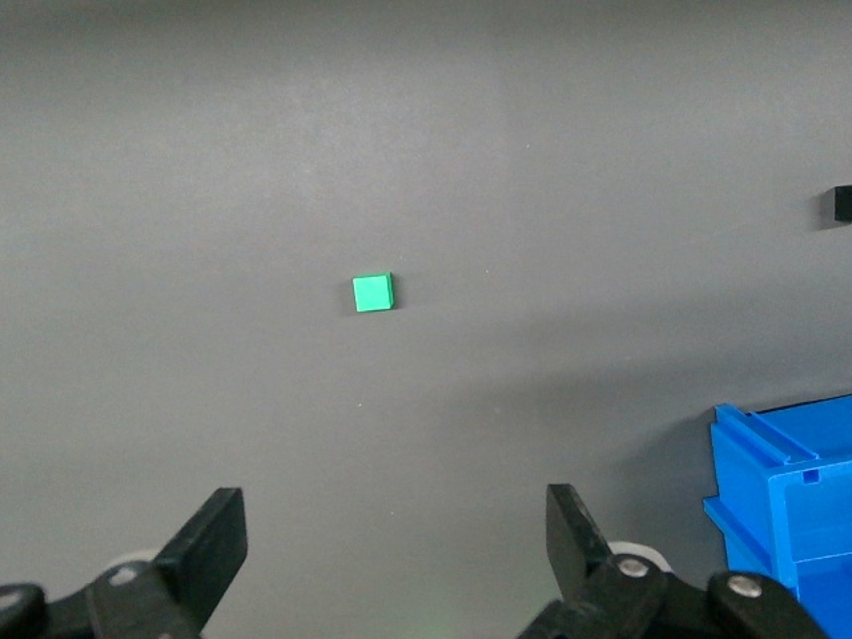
(1) Range to the green cube in millimeters? Format: JSON
Solution: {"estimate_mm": 554}
(2) How wide is the green cube from the gripper's point of view in millimeters? Format: JSON
Solution: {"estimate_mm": 41}
